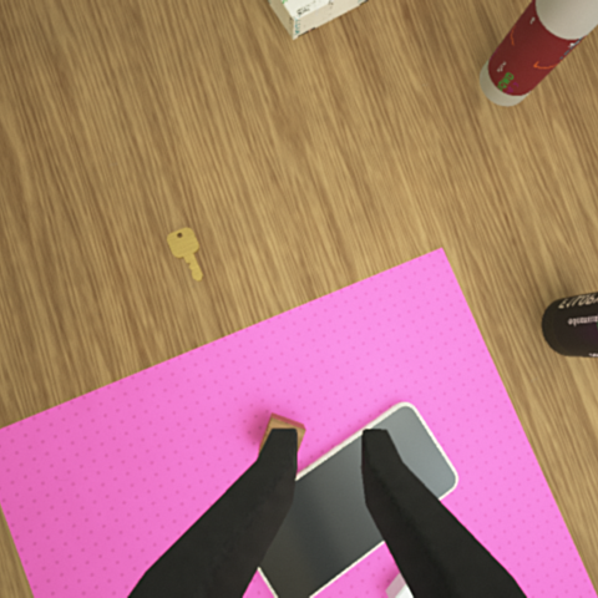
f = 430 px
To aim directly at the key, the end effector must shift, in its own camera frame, up.
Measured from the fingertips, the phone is 18.8 cm away.
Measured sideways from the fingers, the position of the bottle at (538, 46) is 14.7 cm to the right.
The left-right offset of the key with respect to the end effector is 10.7 cm to the left.
